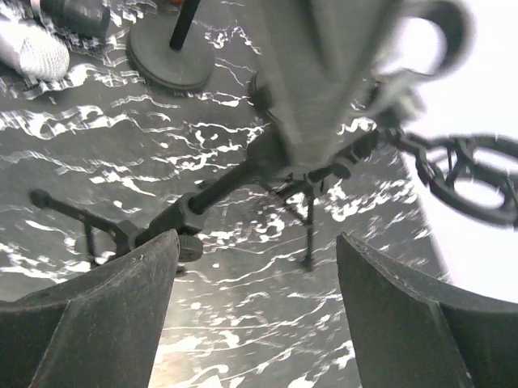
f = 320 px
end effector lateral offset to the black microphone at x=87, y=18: Left: 191 millimetres
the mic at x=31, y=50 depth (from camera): 302 millimetres
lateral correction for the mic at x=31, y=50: Left
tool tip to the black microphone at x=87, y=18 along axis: 296 millimetres
